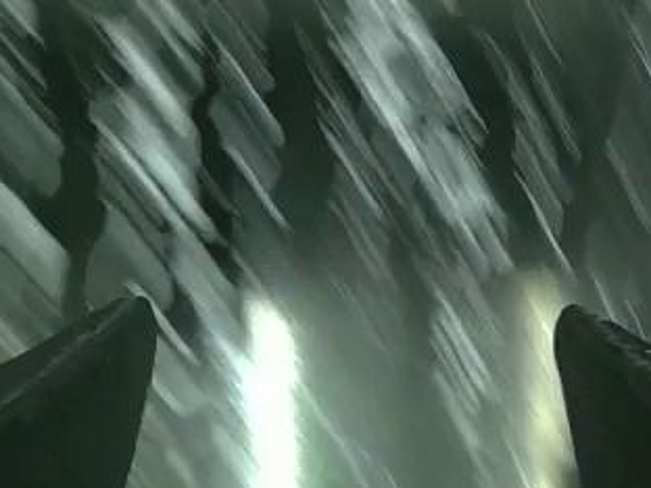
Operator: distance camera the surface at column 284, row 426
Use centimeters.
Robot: 34.8 cm
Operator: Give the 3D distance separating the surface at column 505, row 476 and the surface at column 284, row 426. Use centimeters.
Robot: 10.6 cm
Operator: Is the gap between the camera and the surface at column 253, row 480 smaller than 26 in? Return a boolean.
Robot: true
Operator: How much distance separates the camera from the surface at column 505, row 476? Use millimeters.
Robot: 370 mm
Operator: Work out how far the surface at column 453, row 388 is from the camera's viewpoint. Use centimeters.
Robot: 36.5 cm
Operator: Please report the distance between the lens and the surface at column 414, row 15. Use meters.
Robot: 0.362 m
